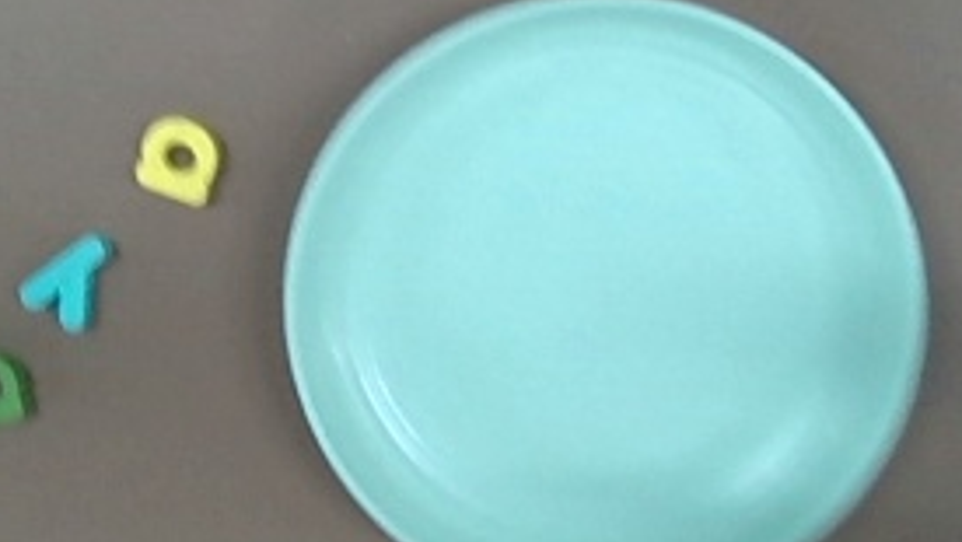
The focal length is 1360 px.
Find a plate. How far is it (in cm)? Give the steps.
Pixel: (610, 257)
Endpoints: (285, 305), (925, 305)
Apparent size = 925 - 285 = 640 px
Real size: about 19.9 cm
Depth = focal length * real size / apparent size = 1360 * 19.9 / 640 = 42.3 cm
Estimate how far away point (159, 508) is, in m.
0.472
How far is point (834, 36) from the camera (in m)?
0.429
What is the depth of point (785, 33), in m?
0.430
